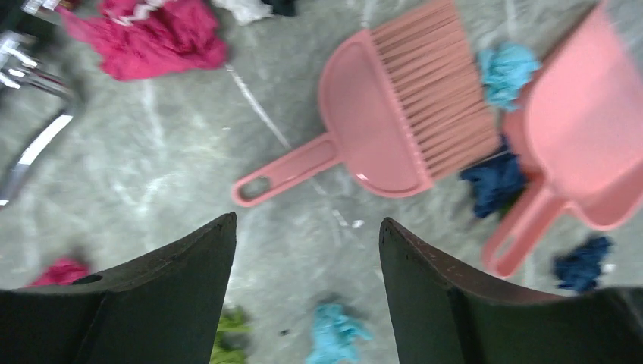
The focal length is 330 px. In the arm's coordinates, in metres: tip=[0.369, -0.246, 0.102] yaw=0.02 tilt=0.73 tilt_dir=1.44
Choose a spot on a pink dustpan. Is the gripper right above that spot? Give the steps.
Pink dustpan: pixel (579, 143)
Spot straight below the gripper: (295, 187)
Offset right in the image: about 0.231 m
Offset up in the image: about 0.032 m
Image right, in the arm's axes = (cos(yaw), sin(yaw)) = (cos(0.02), sin(0.02)) = (1.000, 0.020)
Image up, in the arm's axes = (-sin(yaw), cos(yaw)) = (-0.020, 1.000)
Move = offset right * image right + offset up * image up = 0.231 * (1.000, 0.020) + 0.032 * (-0.020, 1.000) = (0.230, 0.037) m
Goal = tip + move = (0.369, -0.246) + (0.230, 0.037) = (0.599, -0.209) m
Distance to move = sqrt(0.230^2 + 0.037^2) = 0.233 m
Lined up (within 0.02 m)? 0.233 >= 0.02, so no
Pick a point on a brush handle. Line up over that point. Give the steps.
Brush handle: pixel (313, 157)
Spot straight below the gripper: (295, 187)
Offset right in the image: about 0.013 m
Offset up in the image: about 0.022 m
Image right, in the arm's axes = (cos(yaw), sin(yaw)) = (cos(0.02), sin(0.02)) = (1.000, 0.020)
Image up, in the arm's axes = (-sin(yaw), cos(yaw)) = (-0.020, 1.000)
Move = offset right * image right + offset up * image up = 0.013 * (1.000, 0.020) + 0.022 * (-0.020, 1.000) = (0.013, 0.022) m
Goal = tip + move = (0.369, -0.246) + (0.013, 0.022) = (0.382, -0.224) m
Distance to move = sqrt(0.013^2 + 0.022^2) = 0.026 m
Lined up already (within 0.02 m)? 0.026 >= 0.02, so no
